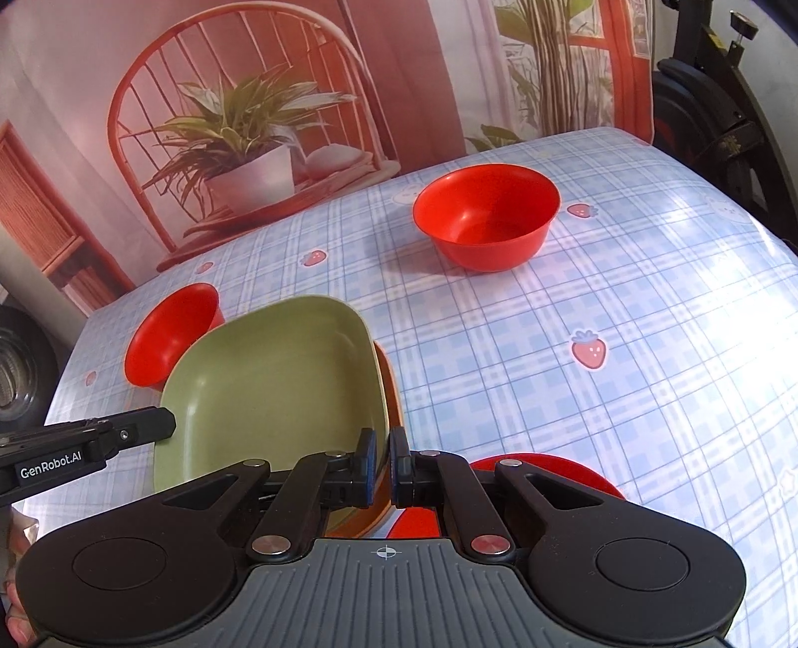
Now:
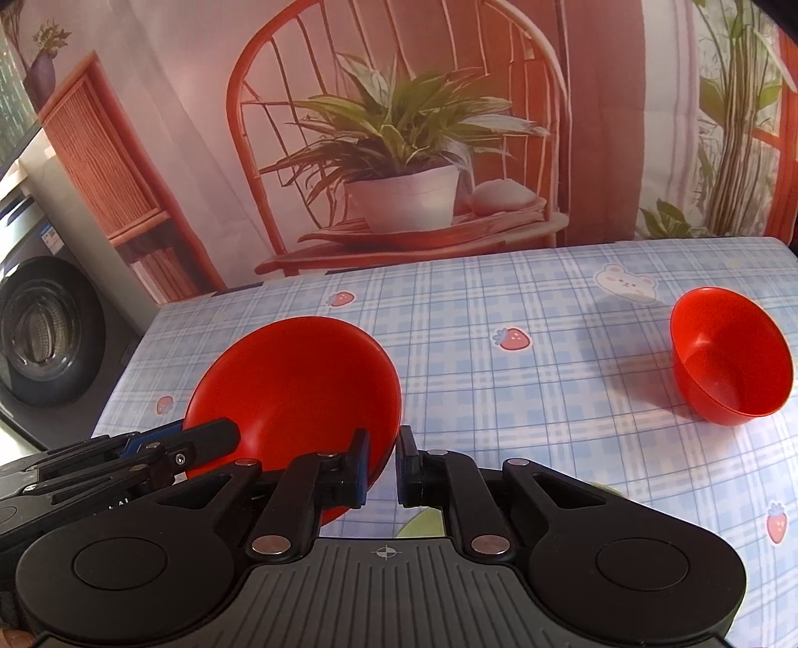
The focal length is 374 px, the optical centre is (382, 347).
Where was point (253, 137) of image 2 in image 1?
[132, 163]
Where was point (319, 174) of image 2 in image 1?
[185, 179]
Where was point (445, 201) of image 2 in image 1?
[284, 175]
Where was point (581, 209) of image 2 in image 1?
[409, 153]
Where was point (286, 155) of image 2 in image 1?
[157, 170]
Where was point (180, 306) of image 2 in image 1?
[102, 310]
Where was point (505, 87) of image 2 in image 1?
[308, 72]
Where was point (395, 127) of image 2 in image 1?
[231, 127]
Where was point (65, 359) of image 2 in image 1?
[27, 396]
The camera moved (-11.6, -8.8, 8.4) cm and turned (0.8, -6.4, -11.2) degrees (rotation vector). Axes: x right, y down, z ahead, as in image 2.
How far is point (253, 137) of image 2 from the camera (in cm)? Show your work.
In image 1: (132, 163)
Lens distortion: too large to triangulate
Depth by eye ~ 38.6 cm
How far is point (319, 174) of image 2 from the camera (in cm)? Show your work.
In image 1: (185, 179)
Lens distortion: too large to triangulate
Depth by eye ~ 42.6 cm
